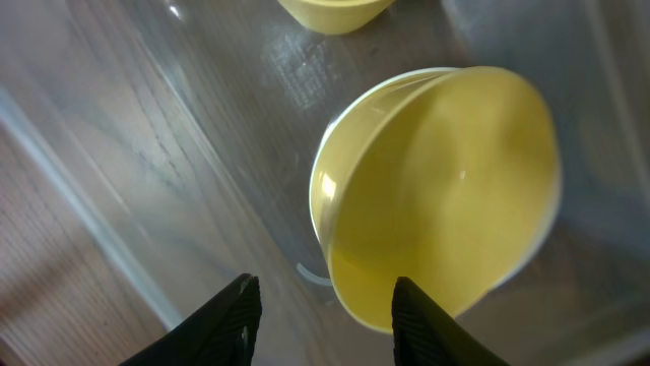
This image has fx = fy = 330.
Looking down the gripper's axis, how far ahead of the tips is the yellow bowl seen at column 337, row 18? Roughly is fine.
0.13 m
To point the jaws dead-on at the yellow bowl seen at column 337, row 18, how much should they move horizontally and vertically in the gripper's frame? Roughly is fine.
right: 0.01 m / up: 0.08 m
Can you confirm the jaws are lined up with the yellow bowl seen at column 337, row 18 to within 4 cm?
no
